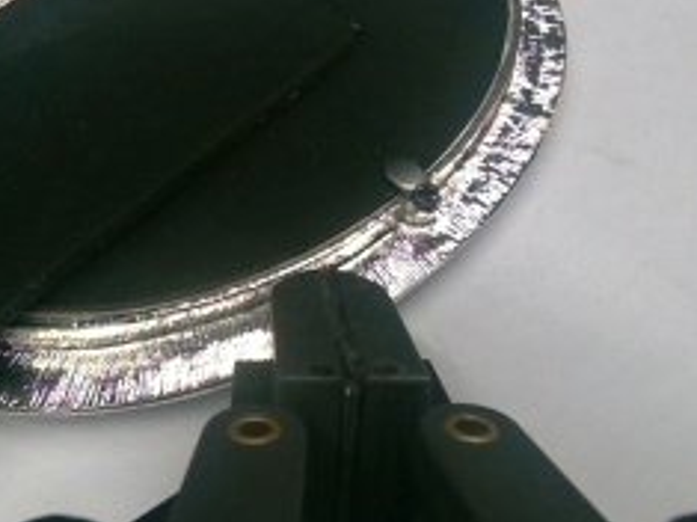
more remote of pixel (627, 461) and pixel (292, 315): pixel (627, 461)
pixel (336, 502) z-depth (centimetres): 7
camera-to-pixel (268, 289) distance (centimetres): 10
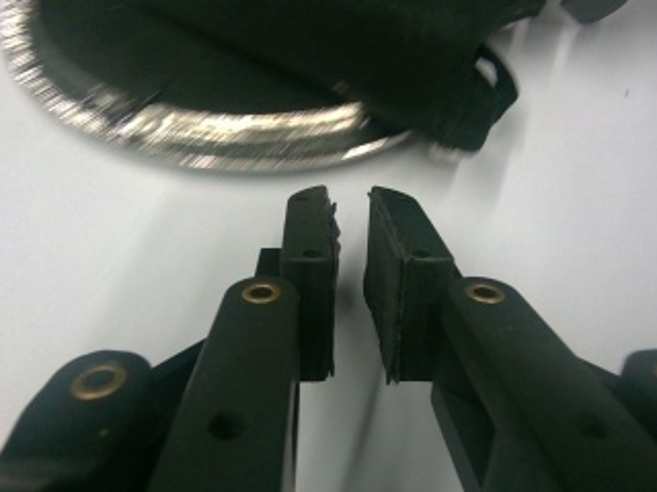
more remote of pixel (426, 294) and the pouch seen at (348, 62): pouch seen at (348, 62)
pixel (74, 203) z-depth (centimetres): 13
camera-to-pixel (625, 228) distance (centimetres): 12
